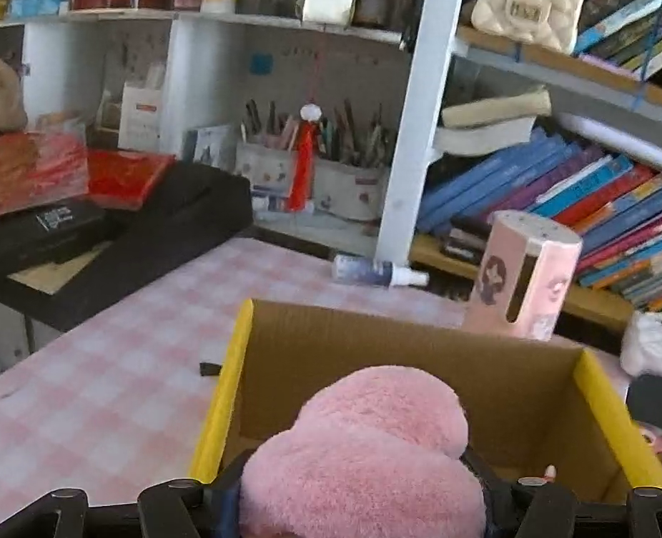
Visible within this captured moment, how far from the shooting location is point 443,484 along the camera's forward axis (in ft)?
0.33

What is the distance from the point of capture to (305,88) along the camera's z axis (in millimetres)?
937

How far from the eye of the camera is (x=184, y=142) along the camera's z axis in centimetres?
85.2

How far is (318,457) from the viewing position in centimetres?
10.5

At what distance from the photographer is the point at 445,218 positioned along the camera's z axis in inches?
27.93

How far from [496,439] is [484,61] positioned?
522 millimetres

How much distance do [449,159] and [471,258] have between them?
144 millimetres

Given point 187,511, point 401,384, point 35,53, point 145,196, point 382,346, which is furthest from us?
point 35,53

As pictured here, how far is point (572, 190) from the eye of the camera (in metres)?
0.64

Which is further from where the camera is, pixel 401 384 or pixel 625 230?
pixel 625 230

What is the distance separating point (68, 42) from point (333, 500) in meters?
1.14

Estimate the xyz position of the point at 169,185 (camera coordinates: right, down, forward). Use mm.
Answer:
(-220, -117, 701)

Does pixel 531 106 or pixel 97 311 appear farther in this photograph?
pixel 531 106

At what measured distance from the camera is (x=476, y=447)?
0.37 meters

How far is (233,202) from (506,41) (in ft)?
1.37

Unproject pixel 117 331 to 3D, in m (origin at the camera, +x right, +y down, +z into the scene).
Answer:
(-0.201, 0.054, 0.471)

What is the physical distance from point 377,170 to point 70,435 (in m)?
0.60

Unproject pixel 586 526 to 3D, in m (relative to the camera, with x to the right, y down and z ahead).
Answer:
(0.047, 0.047, 0.082)

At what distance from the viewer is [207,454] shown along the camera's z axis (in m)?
0.20

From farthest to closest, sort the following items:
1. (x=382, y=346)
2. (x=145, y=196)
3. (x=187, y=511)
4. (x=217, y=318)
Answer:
(x=145, y=196) > (x=217, y=318) > (x=382, y=346) > (x=187, y=511)

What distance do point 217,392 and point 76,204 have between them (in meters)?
0.45

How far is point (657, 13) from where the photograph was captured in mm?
503

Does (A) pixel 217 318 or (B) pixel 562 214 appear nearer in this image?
(A) pixel 217 318
